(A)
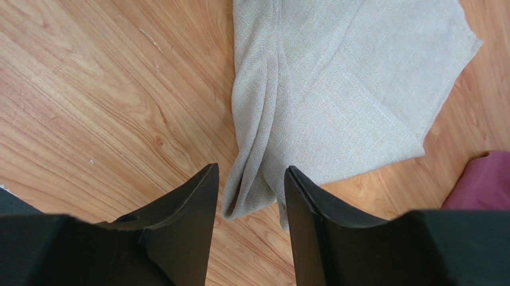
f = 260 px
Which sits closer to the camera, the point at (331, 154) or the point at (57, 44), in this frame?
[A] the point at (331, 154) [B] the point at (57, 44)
[B] the point at (57, 44)
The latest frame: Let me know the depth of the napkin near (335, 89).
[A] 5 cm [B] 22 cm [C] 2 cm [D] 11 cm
[B] 22 cm
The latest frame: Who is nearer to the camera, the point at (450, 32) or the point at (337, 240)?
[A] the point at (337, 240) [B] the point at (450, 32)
[A] the point at (337, 240)
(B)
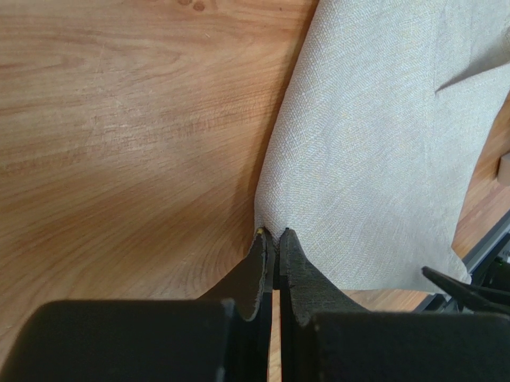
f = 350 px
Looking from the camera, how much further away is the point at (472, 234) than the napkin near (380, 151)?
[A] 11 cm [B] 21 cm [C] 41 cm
[B] 21 cm
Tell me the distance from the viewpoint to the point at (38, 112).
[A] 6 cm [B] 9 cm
[B] 9 cm
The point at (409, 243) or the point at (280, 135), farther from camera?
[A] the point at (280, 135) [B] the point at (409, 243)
[B] the point at (409, 243)
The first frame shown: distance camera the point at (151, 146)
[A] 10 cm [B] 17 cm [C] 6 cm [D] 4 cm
[B] 17 cm
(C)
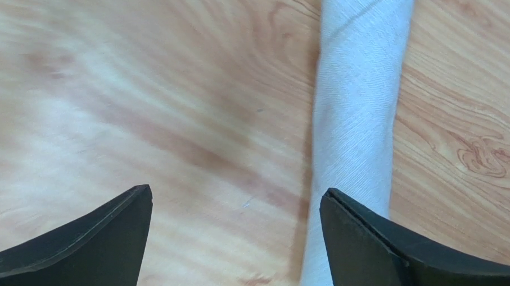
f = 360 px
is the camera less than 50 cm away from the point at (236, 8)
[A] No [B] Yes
[B] Yes
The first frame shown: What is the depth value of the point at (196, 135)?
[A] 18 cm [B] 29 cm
[A] 18 cm
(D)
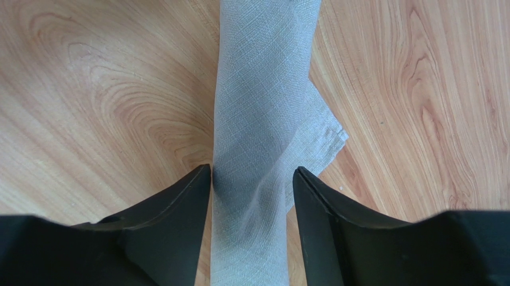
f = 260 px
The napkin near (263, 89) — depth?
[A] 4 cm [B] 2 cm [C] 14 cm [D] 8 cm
[C] 14 cm
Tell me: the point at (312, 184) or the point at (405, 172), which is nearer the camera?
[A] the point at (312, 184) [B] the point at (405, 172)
[A] the point at (312, 184)
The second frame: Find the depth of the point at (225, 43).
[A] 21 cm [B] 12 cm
[B] 12 cm
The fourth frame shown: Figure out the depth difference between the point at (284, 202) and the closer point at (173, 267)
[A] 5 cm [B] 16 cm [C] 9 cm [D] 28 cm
[C] 9 cm
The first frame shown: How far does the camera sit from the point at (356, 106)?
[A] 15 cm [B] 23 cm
[B] 23 cm
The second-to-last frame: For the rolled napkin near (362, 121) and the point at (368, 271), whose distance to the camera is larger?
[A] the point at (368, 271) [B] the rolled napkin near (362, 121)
[B] the rolled napkin near (362, 121)
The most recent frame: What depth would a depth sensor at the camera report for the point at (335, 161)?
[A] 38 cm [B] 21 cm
[B] 21 cm
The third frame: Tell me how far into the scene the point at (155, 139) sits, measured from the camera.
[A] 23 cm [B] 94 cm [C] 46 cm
[A] 23 cm
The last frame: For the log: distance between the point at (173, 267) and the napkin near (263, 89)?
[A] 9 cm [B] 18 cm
[A] 9 cm
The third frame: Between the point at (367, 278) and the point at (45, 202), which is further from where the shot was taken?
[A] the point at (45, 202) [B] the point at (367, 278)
[A] the point at (45, 202)
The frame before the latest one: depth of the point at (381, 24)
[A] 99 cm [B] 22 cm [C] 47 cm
[B] 22 cm
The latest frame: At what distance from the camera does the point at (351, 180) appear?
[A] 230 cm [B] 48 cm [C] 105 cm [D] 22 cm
[D] 22 cm
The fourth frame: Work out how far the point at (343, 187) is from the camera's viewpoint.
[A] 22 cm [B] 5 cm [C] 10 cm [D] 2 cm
[A] 22 cm
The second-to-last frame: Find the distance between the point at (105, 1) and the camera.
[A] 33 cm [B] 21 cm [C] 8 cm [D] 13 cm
[B] 21 cm
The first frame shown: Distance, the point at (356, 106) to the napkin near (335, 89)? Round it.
3 cm.
